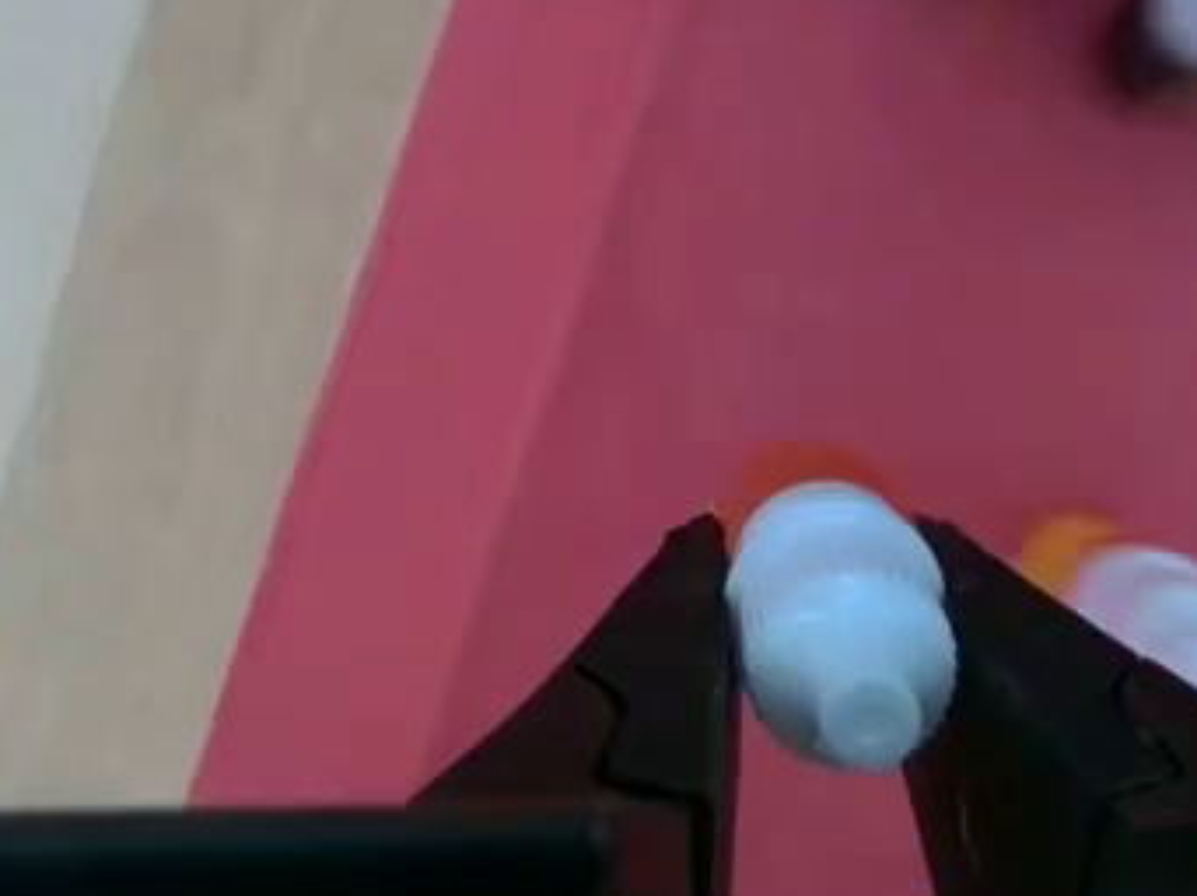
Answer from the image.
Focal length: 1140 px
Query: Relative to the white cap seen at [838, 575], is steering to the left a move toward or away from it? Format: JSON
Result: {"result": "away from"}
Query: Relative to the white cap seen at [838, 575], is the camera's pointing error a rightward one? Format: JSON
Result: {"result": "no"}
